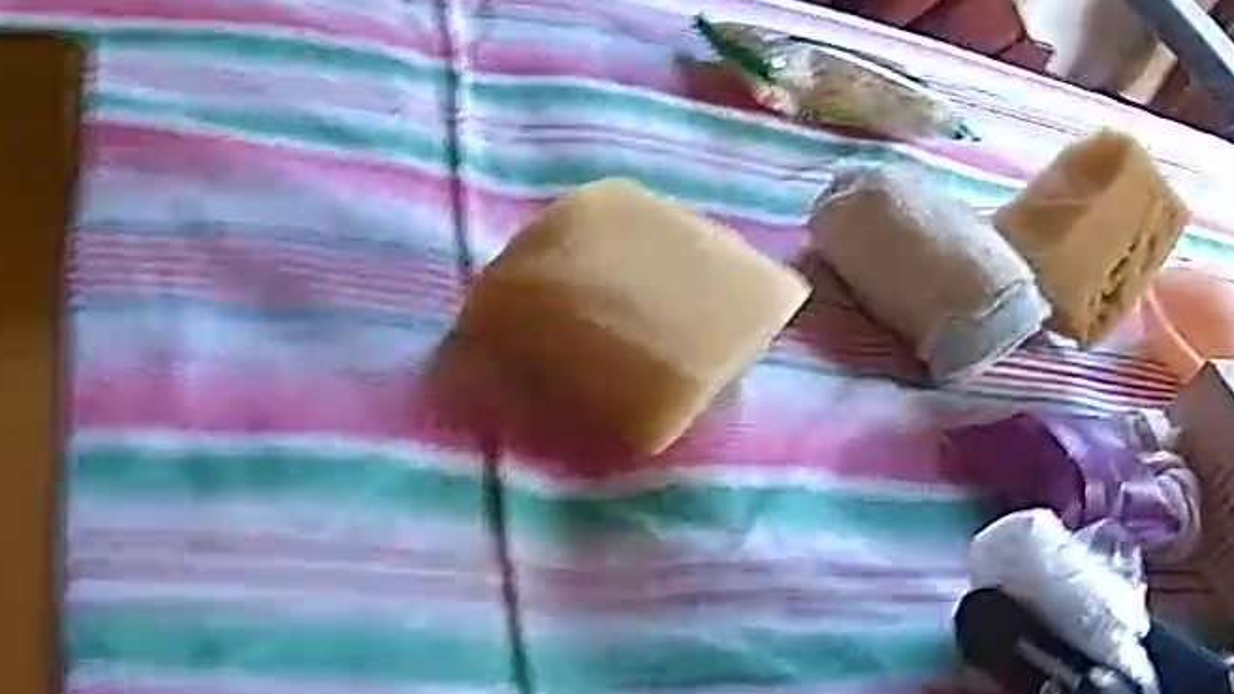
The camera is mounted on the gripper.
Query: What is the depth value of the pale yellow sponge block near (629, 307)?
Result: Roughly 27.7 cm
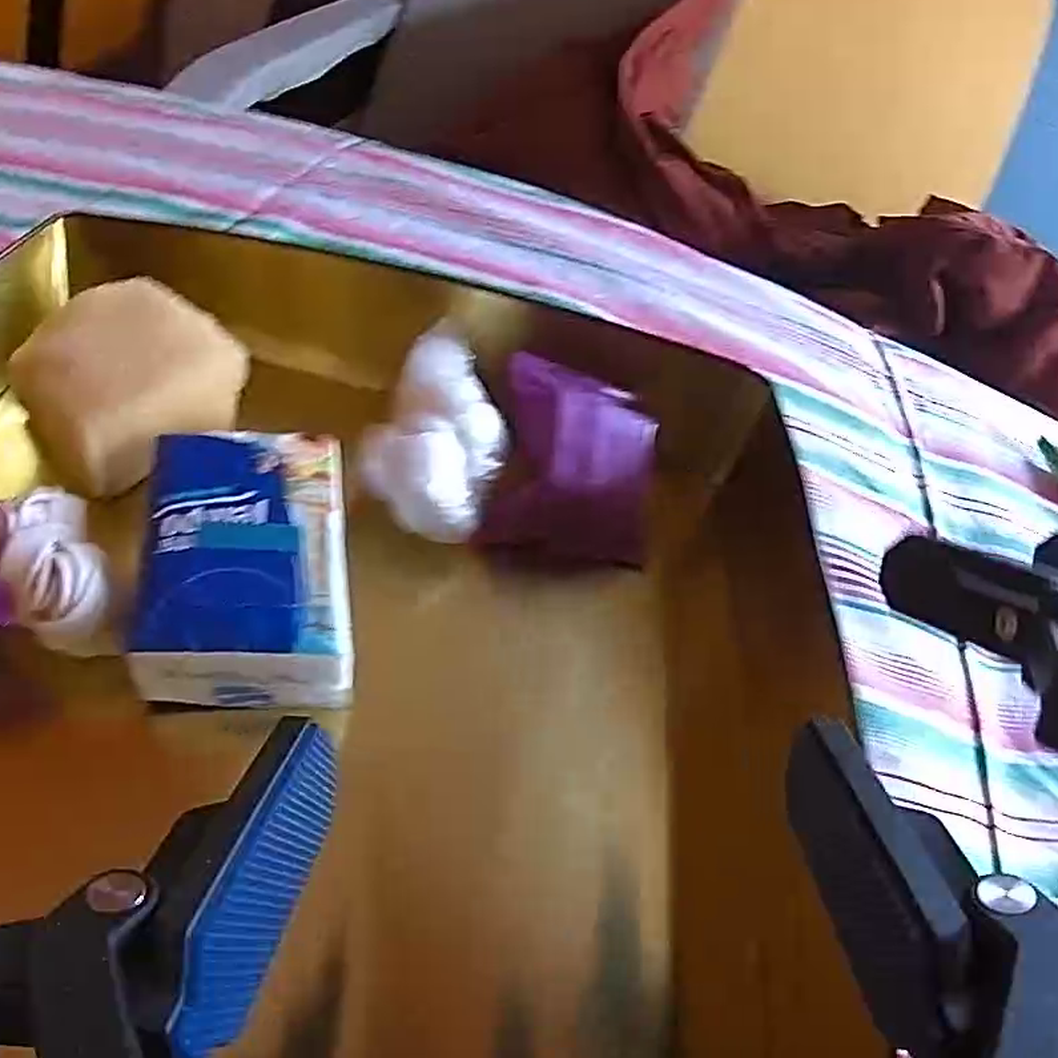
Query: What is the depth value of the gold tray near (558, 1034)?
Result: Roughly 15.9 cm
